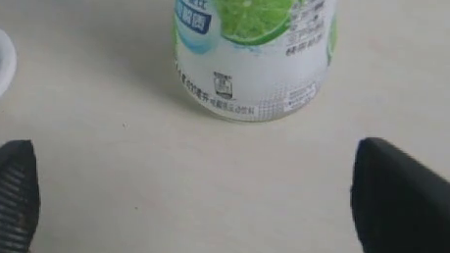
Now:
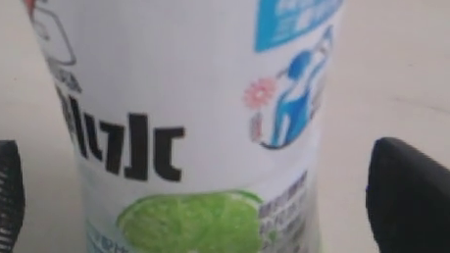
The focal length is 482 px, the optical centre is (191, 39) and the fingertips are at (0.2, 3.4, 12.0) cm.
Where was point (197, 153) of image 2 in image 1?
out of view
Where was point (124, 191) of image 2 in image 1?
out of view
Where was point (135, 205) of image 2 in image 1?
out of view
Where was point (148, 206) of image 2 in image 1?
out of view
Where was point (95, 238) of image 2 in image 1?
out of view
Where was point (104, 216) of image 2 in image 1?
out of view
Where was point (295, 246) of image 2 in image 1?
[315, 14]
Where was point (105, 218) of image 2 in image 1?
out of view
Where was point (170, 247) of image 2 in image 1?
out of view
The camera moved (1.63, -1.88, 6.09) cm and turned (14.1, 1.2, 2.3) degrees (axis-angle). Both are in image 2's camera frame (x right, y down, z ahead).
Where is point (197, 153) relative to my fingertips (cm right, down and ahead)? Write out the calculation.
Same point in image 1: out of view, so can't triangulate
Depth ≈ 9.3 cm
Right of the camera = (x − centre x) × depth / focal length = (197 − 191) × 9.3 / 482 = 0.1 cm
Down from the camera = (y − centre y) × depth / focal length = (153 − 39) × 9.3 / 482 = 2.2 cm
From the fingertips = (right, down, depth) − fingertips = (0.1, 2.2, 9.3) − (0.2, 3.4, 12.0) = (-0.1, -1.2, -2.7) cm
Would the fingertips close on that exact spot? no
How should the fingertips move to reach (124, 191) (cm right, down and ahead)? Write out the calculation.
Same point in image 1: out of view, so can't triangulate
Depth ≈ 10.1 cm
Right of the camera = (x − centre x) × depth / focal length = (124 − 191) × 10.1 / 482 = -1.4 cm
Down from the camera = (y − centre y) × depth / focal length = (191 − 39) × 10.1 / 482 = 3.2 cm
From the fingertips = (right, down, depth) − fingertips = (-1.4, 3.2, 10.1) − (0.2, 3.4, 12.0) = (-1.6, -0.2, -1.9) cm
Would the fingertips close on that exact spot? yes
